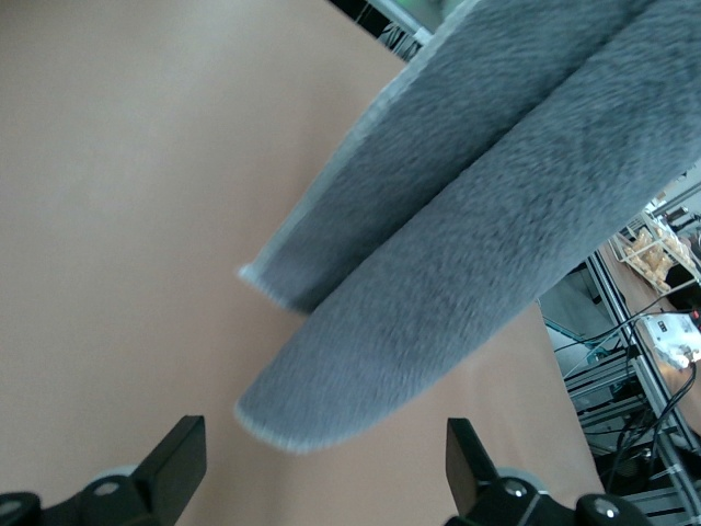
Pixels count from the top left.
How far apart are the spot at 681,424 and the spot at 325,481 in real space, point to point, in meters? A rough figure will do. 1.14
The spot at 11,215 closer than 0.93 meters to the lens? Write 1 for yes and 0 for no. 1
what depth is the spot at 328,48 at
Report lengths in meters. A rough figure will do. 1.11
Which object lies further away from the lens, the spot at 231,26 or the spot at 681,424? spot at 681,424
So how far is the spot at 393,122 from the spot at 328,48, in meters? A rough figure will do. 1.11
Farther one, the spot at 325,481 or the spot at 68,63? spot at 68,63
